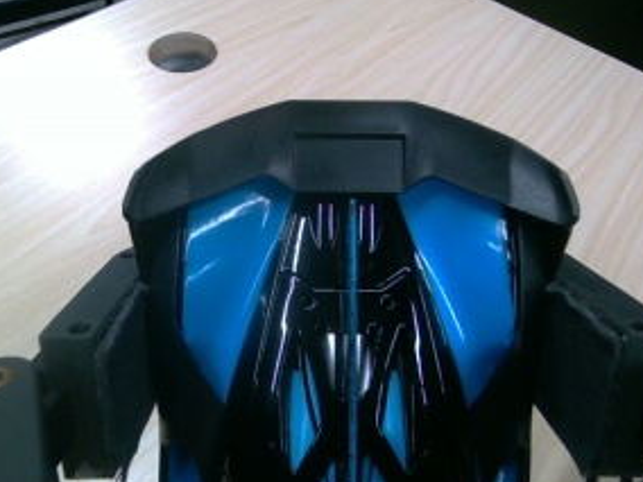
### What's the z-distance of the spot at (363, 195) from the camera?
Approximately 76 mm.

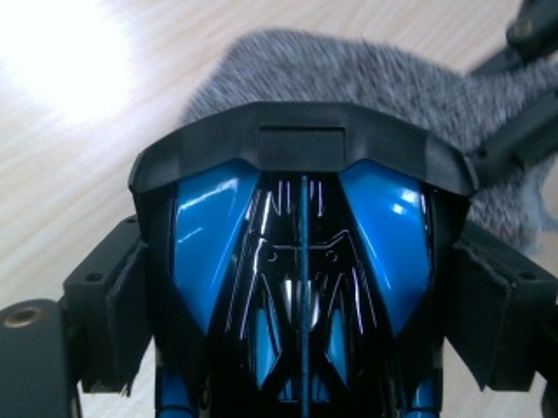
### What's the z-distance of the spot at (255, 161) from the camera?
Approximately 74 mm.

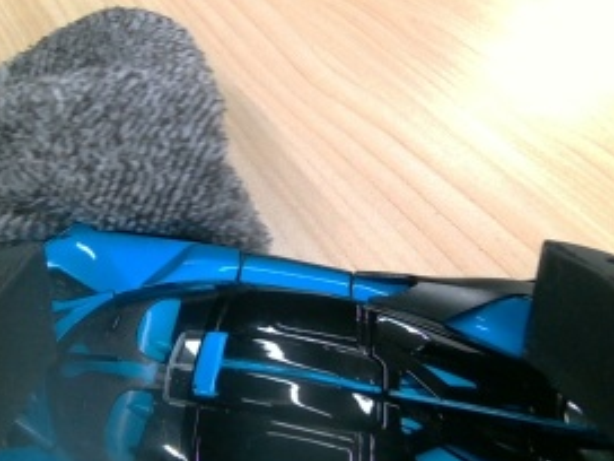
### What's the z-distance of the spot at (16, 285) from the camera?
Approximately 66 mm.

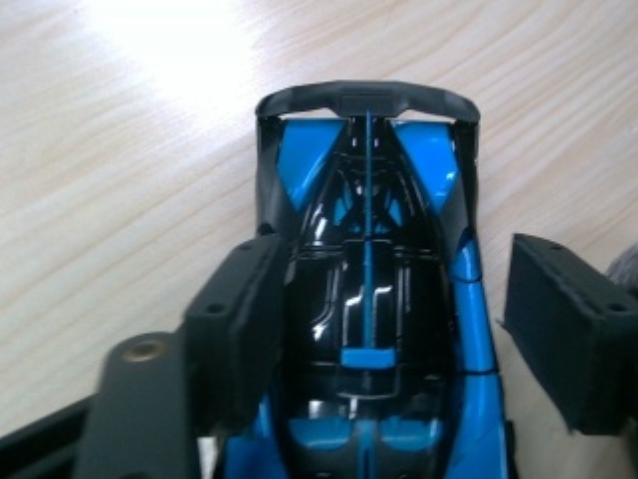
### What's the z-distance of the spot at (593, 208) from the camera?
Approximately 149 mm.

